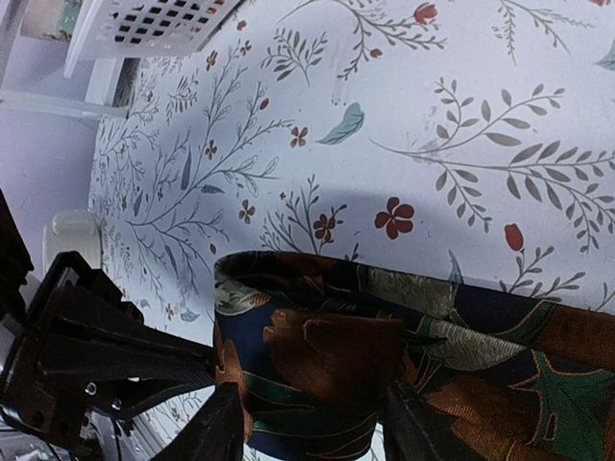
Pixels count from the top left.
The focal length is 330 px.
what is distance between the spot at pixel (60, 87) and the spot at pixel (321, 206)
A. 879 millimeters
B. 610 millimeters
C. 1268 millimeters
B
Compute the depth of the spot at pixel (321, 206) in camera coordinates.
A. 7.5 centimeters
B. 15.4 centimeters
B
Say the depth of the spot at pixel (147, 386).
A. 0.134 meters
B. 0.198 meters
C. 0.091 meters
A
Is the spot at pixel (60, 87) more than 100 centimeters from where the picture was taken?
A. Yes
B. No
B
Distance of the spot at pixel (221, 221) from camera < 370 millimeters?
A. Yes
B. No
A
